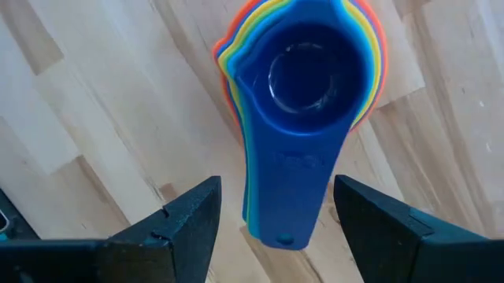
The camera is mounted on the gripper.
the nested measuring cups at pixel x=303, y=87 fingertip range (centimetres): 5.1
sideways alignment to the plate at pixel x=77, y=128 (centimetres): No plate in this image
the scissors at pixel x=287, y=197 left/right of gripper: Not in view
